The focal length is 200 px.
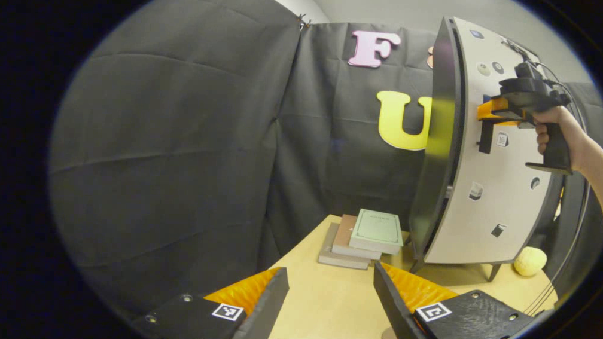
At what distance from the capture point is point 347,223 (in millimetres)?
726

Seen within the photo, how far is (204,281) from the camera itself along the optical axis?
716mm

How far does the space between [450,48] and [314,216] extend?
3.452 feet

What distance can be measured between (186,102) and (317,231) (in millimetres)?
831

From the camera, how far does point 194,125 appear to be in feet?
2.222

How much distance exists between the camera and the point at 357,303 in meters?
0.383

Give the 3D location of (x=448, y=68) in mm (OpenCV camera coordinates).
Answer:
(412, -350, 360)

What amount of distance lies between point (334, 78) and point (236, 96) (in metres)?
0.525

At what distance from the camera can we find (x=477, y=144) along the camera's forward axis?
11.74 inches

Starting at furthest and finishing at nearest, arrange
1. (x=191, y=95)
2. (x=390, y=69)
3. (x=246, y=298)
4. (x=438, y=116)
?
1. (x=390, y=69)
2. (x=191, y=95)
3. (x=438, y=116)
4. (x=246, y=298)

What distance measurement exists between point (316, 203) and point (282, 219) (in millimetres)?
237

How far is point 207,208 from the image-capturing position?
30.03 inches

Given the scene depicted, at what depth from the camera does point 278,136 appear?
1.001 m

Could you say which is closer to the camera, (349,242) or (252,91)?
(349,242)

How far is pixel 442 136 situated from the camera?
42.7 centimetres

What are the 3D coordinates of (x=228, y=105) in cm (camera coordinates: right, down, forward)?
(-33.9, -32.3, 77.6)

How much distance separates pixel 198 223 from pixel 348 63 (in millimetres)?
1203

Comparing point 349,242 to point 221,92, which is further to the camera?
point 221,92

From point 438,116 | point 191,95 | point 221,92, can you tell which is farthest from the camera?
point 221,92

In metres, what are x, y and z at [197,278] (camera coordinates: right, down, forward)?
(-0.542, 0.586, 0.689)

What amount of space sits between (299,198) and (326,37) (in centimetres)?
116.2

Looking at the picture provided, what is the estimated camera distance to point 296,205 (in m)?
1.019

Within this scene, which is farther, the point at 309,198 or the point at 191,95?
the point at 309,198
